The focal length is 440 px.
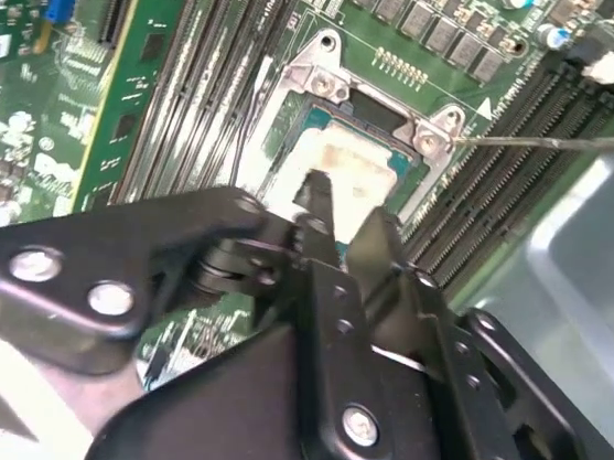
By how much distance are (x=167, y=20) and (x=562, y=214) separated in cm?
17.4

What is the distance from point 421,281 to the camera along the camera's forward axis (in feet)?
0.407

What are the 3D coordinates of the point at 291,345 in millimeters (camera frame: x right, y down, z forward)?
(-3, 21, 79)

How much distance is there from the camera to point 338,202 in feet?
0.594

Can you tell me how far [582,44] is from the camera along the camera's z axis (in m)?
0.141

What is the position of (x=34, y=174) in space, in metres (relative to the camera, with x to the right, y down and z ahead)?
(-0.115, -0.023, 0.186)

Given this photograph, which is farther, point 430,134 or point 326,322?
point 430,134

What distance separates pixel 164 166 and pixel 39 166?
0.054 metres

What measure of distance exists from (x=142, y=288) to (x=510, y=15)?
0.153m

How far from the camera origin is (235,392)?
0.211ft

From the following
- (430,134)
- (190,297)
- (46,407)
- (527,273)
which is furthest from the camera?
(527,273)

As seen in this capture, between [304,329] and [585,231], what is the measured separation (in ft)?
0.484

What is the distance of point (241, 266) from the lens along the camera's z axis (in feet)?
0.342

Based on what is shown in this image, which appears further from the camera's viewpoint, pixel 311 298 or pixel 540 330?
pixel 540 330

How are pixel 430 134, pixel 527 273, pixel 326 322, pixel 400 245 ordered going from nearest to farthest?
pixel 326 322
pixel 400 245
pixel 430 134
pixel 527 273

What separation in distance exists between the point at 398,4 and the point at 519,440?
0.133 meters

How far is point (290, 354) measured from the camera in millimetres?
76

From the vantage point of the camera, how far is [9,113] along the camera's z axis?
173 mm

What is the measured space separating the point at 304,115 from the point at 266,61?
0.078ft

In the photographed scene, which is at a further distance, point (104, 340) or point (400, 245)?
point (400, 245)

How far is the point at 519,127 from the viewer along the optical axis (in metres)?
0.171

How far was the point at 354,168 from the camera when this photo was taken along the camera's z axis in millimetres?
174

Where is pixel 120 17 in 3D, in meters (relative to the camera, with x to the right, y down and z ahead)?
(-0.062, -0.071, 0.147)
